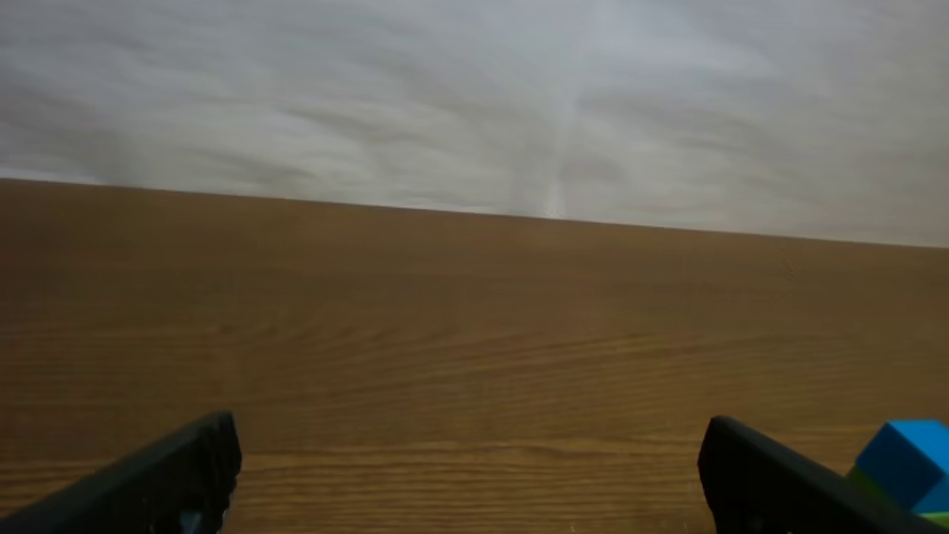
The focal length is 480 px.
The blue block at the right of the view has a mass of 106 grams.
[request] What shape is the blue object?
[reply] The blue object is a cube.
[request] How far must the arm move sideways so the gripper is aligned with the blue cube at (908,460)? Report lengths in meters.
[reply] 0.19 right
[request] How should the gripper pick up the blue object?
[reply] Grip it gently by two opposite sides.
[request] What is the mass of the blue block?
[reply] The blue block has a mass of 106 grams.
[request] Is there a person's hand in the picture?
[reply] No, there isn't.
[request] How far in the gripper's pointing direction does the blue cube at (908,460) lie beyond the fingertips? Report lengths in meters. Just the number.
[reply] 0.09
